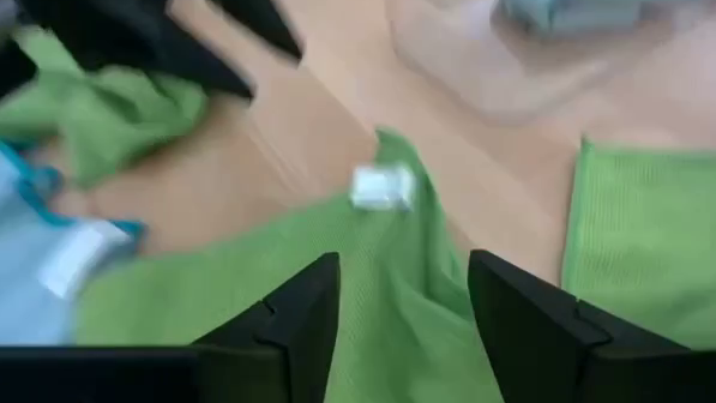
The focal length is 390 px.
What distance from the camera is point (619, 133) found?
0.769ft

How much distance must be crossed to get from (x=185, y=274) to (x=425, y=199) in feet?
0.463

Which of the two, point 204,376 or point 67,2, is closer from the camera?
point 204,376

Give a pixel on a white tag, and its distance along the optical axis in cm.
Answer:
(383, 188), 21.9 cm

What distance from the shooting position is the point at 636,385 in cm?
4.9

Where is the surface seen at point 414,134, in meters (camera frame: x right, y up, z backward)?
(0.039, 0.045, -0.264)

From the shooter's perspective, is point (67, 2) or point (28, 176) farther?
point (28, 176)

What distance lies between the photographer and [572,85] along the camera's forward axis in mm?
265

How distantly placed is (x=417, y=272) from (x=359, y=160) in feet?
0.310

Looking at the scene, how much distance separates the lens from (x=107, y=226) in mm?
248

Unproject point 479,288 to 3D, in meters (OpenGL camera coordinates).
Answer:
(0.031, -0.022, -0.098)

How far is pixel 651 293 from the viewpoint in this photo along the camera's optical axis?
0.538 feet

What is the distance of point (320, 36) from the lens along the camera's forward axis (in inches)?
14.15

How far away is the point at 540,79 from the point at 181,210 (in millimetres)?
265

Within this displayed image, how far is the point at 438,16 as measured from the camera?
0.347m

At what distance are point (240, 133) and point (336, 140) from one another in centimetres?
7.7

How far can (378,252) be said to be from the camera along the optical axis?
20.5 centimetres

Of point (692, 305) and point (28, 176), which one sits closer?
point (692, 305)

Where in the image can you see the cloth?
[346,318]
